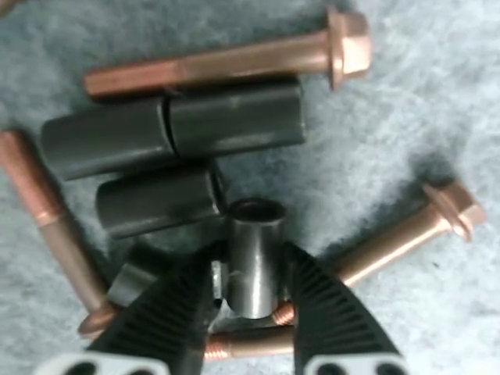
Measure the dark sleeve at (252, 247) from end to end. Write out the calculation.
True span ≈ 3.6 cm
Edges: (252, 197), (253, 319)
Apparent span = √((253 − 252)² + (319 − 197)²) = 122 px
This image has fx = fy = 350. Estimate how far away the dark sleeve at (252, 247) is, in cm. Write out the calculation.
Distance = focal length × true span / apparent span = 350 × 3.6 / 122 = 10.3 cm
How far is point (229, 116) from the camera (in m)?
0.086
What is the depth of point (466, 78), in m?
0.092
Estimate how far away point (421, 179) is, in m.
0.104
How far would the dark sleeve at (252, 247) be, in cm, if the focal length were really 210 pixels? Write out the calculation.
Distance = focal length × true span / apparent span = 210 × 3.6 / 122 = 6.2 cm
